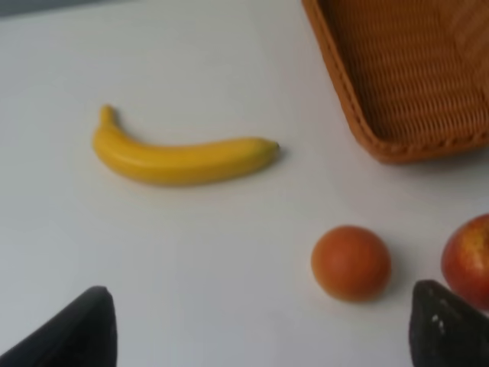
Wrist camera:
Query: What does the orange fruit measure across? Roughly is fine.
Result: 7cm.
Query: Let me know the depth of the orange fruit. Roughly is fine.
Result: 37cm.
